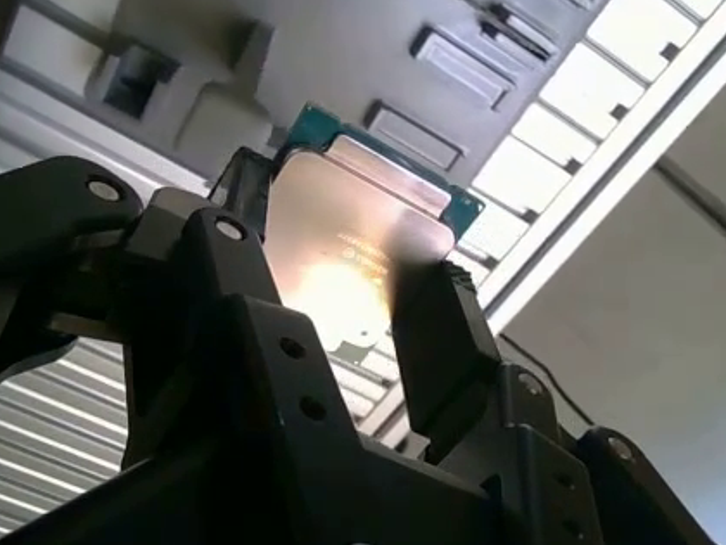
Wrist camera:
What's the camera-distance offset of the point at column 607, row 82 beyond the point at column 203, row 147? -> 14.8 centimetres.
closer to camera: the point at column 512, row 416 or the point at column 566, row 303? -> The point at column 512, row 416.
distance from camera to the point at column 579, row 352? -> 158.2 centimetres.
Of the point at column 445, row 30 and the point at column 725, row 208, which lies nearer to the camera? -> The point at column 445, row 30.
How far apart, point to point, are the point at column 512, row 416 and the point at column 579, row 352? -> 155.5 centimetres.
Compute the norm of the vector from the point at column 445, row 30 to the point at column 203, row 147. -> 17.8 centimetres.
